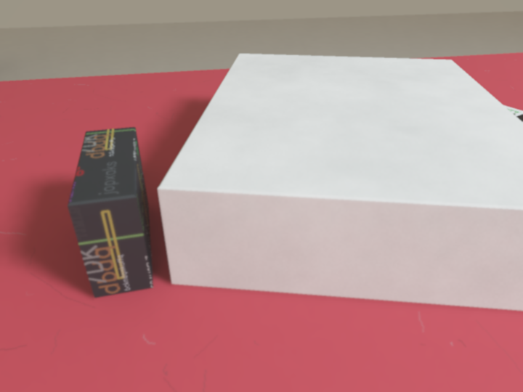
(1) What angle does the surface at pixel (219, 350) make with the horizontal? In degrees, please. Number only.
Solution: 0
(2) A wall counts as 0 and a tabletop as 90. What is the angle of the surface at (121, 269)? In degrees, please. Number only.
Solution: 0
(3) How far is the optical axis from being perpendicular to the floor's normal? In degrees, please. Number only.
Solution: 32
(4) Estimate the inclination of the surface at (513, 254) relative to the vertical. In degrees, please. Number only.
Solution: 0
